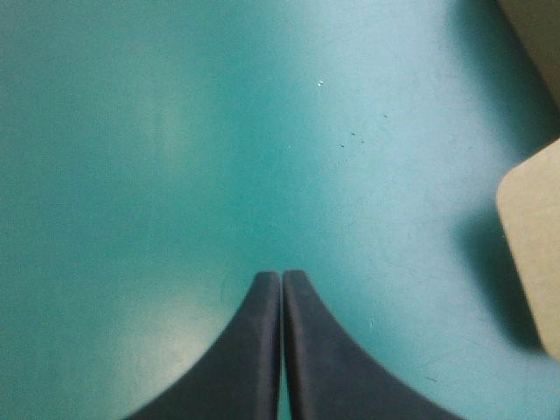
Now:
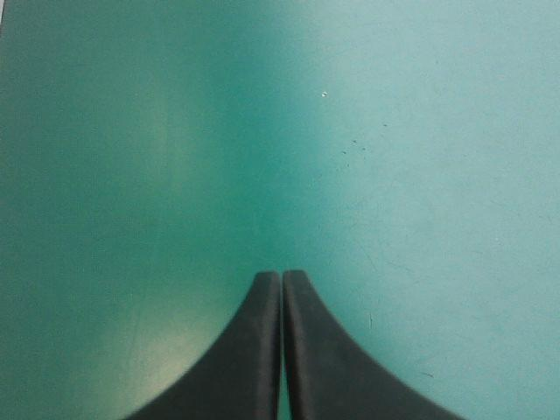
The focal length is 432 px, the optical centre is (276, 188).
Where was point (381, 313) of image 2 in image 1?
[382, 315]
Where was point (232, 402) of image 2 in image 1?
on the gripper
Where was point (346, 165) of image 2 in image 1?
[345, 159]
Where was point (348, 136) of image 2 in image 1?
[347, 129]
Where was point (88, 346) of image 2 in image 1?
[82, 351]
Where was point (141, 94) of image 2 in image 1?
[129, 86]
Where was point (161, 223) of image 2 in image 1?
[153, 223]
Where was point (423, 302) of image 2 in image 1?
[426, 303]
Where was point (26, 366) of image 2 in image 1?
[21, 371]
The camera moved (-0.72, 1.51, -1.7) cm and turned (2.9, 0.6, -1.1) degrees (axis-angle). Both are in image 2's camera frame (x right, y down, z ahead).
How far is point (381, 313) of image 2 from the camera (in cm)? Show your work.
Same point in image 1: (382, 315)
Lens distortion: small
With the camera's turn undone = (382, 315) rotated by (-2.9, -0.6, 1.1) degrees = (376, 341)
Shift in y = 341 - 313 = 28 px
Pixels from centre = 341 - 188 = 153 px
Depth = (focal length * move down - pixels from centre * move ahead) / shift = (432 * 1.51 - 153 * (-1.7)) / 28 = (652.32 - (-260.1)) / 28 = 912.42 / 28 = 32.6 cm
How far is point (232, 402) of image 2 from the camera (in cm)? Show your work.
Same point in image 1: it moves with the camera, so can't triangulate
Estimated depth ~ 6.2 cm
